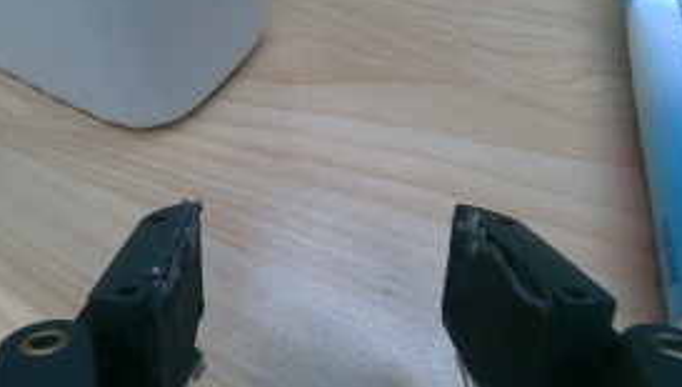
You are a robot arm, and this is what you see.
- Could you check if pixel (178, 111) is closer to the camera than 7 cm? Write 1 for yes and 0 for no.
- 0
- What's the distance to pixel (136, 186) from the camera position in cm?
- 15.2 cm
- What depth does the camera see pixel (505, 335) at in cm?
- 8.3 cm
- Depth of pixel (398, 1) minus depth of pixel (18, 161) in cm?
- 5.3 cm
- Say the depth of pixel (403, 333). I need it in cm.
- 13.1 cm
- what is distance of pixel (321, 318) to the camera
I need it in cm.
- 13.2 cm
- I'd like to know the distance between pixel (136, 186) and pixel (178, 111). I need it in cm.
- 2.6 cm
